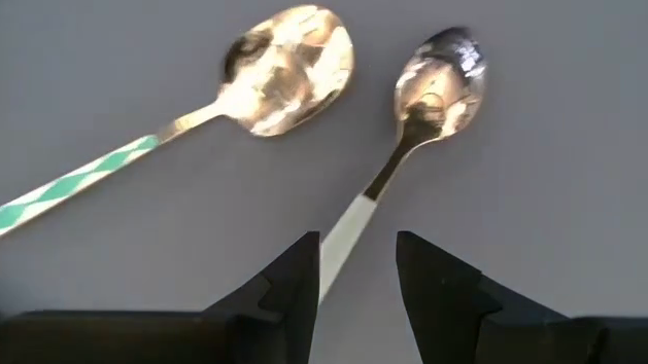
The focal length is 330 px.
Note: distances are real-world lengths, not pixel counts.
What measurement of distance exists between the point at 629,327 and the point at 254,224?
0.369ft

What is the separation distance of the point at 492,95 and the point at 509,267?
64 mm

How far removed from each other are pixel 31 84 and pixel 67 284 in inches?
3.27

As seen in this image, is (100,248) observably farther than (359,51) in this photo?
Yes

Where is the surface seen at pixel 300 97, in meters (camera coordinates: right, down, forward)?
(-0.008, -0.029, 0.114)

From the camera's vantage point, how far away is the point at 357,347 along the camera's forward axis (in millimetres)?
135

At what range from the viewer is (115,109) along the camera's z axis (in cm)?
12.8

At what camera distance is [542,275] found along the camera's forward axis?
123 mm

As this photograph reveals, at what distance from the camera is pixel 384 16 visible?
114mm

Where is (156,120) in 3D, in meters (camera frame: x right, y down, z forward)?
(-0.064, -0.023, 0.127)

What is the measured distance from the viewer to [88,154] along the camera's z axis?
13.2 cm

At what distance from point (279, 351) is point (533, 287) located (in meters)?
0.112

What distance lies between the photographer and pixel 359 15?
11.5cm

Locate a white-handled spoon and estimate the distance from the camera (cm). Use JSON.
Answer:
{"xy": [406, 142], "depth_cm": 11.6}

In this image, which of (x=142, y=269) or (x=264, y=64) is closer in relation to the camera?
(x=264, y=64)

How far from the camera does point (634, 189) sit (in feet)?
0.379

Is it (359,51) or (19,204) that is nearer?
(359,51)

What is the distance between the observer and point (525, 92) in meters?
0.114
